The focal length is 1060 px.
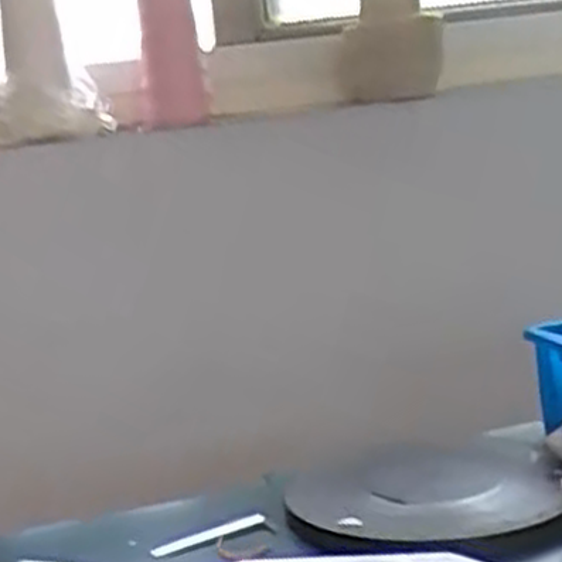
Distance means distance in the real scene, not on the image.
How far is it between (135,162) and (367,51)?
0.28 metres

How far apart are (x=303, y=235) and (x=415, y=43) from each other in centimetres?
24.3

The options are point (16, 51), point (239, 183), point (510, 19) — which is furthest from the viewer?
point (510, 19)

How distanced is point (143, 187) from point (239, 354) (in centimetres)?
24.4

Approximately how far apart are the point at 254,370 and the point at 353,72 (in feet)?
1.19

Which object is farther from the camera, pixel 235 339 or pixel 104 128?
pixel 235 339

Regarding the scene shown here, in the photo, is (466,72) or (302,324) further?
(466,72)

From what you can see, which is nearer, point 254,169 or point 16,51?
point 16,51

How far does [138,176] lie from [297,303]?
0.759 feet

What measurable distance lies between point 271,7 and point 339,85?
11.4cm

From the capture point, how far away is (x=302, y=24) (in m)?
1.18

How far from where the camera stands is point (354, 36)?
3.846 feet

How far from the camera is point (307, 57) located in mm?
1198

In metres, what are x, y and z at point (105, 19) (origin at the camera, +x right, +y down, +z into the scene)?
(-0.184, -0.274, 1.114)

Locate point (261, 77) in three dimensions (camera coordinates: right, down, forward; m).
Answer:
(-0.024, -0.238, 1.251)

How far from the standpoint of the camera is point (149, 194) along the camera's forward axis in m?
1.13

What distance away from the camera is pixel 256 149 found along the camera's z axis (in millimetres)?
1201

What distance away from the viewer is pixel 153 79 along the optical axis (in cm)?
110.1

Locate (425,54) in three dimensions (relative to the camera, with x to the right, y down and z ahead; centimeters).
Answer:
(15.2, -23.9, 114.1)

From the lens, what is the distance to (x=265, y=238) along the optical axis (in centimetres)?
119.6

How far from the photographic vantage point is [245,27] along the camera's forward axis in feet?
3.98

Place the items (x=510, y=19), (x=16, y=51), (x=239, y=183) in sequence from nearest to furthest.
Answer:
(x=16, y=51)
(x=239, y=183)
(x=510, y=19)

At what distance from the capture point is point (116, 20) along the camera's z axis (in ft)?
3.62
